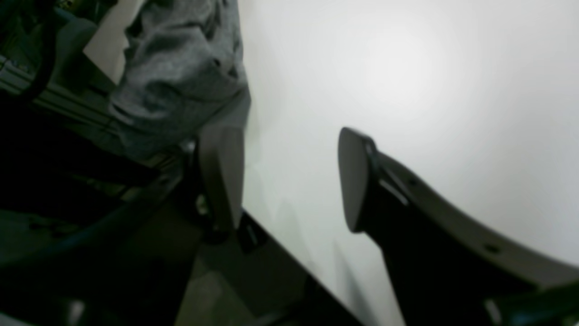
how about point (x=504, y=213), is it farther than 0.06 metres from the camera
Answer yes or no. Yes.
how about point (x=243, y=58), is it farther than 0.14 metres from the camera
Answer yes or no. Yes.
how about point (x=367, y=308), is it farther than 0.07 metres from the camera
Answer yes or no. Yes.
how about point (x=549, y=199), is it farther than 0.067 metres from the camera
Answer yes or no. Yes.
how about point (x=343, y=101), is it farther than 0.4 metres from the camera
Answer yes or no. No.
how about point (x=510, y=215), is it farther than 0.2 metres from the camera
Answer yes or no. No.
